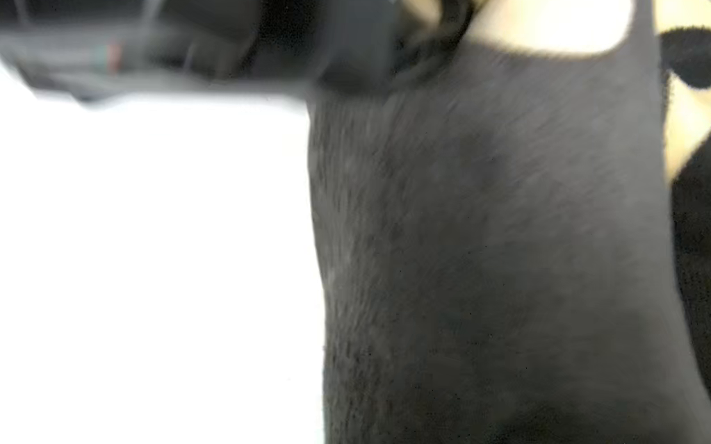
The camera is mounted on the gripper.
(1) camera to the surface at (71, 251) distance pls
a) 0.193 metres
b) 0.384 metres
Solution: a
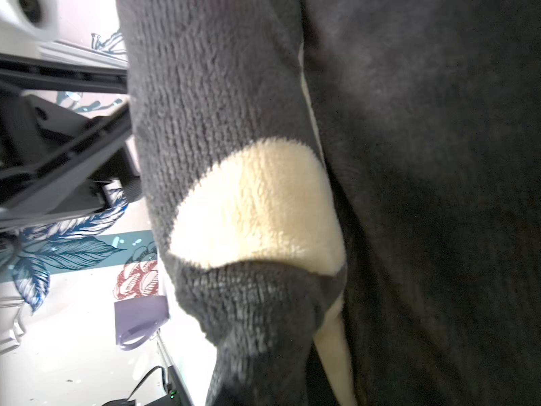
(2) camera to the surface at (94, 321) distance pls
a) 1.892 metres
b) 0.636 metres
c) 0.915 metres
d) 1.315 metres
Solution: b
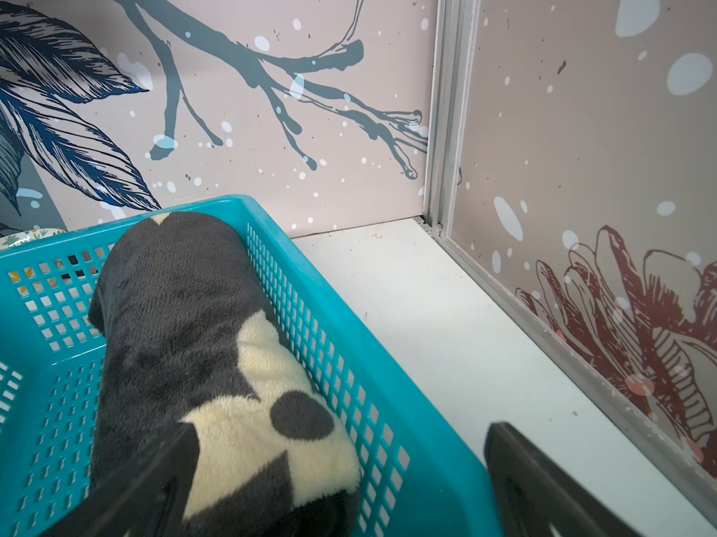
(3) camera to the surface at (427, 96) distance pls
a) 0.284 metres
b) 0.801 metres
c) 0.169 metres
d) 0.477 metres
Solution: d
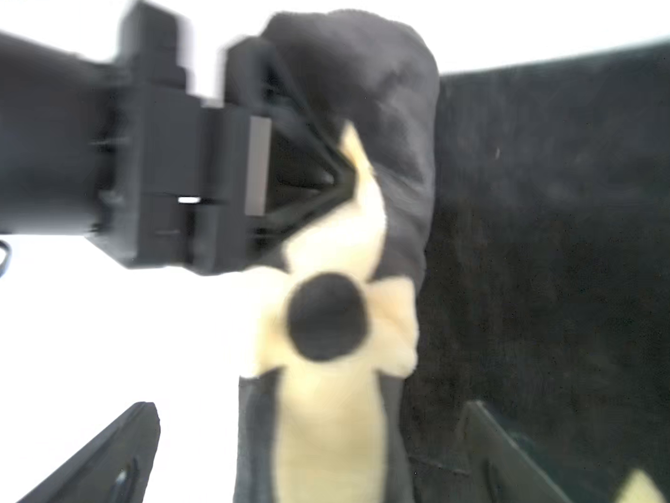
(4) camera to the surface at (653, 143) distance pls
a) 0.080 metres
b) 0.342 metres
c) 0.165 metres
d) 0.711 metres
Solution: c
